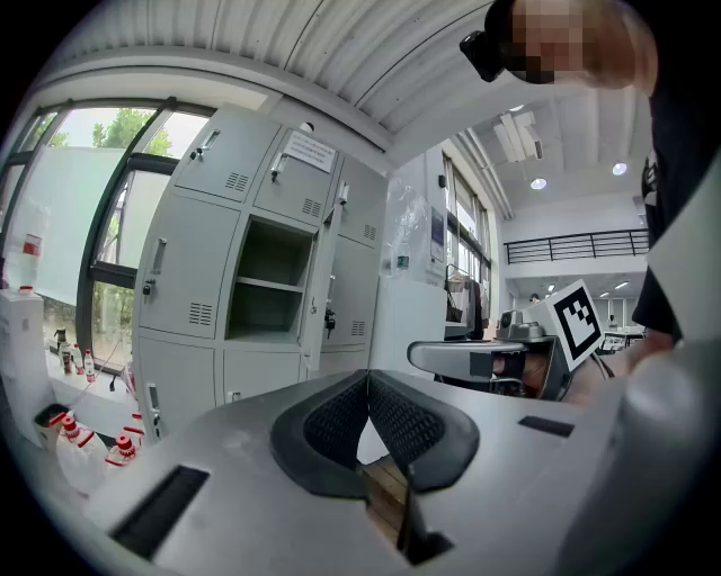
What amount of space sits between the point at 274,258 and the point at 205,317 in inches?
20.86

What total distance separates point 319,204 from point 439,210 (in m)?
2.06

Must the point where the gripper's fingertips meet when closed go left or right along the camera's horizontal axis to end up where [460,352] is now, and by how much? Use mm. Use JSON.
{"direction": "right", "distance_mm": 76}

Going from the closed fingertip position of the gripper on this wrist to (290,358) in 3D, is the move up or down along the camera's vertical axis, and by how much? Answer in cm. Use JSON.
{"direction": "down", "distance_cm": 19.8}

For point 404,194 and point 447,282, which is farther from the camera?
point 447,282

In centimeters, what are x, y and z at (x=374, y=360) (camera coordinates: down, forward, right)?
(33.9, 74.5, 5.6)

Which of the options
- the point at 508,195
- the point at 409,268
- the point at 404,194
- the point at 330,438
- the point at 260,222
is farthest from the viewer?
the point at 508,195

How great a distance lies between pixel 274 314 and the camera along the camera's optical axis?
34.73 inches

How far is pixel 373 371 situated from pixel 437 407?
0.158 ft

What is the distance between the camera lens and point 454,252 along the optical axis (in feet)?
9.52

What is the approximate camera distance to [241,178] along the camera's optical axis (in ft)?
1.50

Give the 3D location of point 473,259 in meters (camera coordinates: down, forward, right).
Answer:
(-0.684, 3.680, 2.707)

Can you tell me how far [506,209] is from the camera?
190.22 inches

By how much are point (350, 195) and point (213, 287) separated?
65.8cm

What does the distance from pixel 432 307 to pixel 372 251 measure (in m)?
0.47

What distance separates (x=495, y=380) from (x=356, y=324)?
621 mm

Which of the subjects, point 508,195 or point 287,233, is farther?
point 508,195

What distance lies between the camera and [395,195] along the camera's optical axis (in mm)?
980

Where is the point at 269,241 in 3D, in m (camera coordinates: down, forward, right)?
(-0.227, 0.762, -0.455)

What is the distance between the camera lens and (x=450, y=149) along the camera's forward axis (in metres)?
3.18

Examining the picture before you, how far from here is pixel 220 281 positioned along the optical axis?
431 millimetres

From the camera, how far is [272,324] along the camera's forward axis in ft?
2.86

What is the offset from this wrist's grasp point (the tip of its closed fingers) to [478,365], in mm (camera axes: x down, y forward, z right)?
(13, 10, 90)

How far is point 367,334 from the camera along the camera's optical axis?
747mm

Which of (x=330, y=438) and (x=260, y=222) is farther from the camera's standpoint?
(x=260, y=222)

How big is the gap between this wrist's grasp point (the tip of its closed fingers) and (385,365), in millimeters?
691

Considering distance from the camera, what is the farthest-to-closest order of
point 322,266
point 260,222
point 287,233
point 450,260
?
point 450,260 > point 287,233 > point 260,222 > point 322,266
